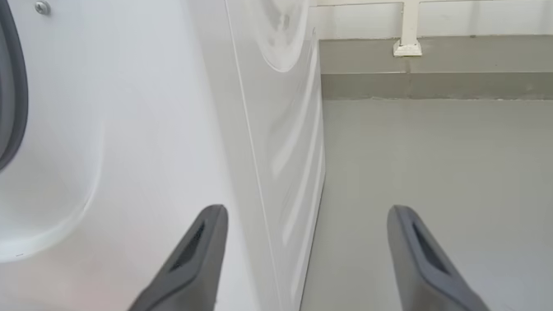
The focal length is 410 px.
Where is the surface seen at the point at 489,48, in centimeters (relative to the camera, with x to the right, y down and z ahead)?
(60.1, -30.5, 113.7)

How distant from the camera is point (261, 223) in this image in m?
0.357

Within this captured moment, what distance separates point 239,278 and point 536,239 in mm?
551

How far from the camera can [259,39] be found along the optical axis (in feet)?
1.126

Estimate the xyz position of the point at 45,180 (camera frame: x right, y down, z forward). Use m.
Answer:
(-0.198, 0.022, 0.351)

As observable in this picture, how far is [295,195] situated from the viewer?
51.3 cm

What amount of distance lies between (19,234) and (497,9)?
128.5cm

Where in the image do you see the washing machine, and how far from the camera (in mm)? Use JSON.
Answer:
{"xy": [155, 102], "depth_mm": 258}

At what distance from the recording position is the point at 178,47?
0.234 metres

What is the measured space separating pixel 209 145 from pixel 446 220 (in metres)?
0.568

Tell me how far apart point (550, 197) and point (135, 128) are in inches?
29.57

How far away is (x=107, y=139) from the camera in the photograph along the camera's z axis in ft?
0.929

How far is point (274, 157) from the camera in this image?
15.77 inches

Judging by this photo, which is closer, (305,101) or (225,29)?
(225,29)

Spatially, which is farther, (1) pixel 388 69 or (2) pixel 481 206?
(1) pixel 388 69

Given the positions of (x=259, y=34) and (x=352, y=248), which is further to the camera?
(x=352, y=248)

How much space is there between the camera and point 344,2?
114.2 centimetres

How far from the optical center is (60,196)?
355mm
